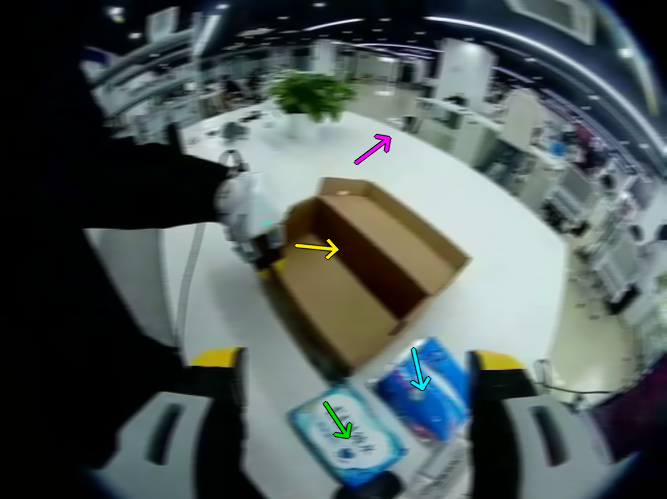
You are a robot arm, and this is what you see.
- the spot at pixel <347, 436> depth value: 193 millimeters
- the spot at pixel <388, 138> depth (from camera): 954 millimeters
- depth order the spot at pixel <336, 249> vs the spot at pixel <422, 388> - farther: the spot at pixel <336, 249>
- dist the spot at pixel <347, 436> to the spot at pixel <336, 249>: 340 millimeters
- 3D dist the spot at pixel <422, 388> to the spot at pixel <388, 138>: 1037 millimeters
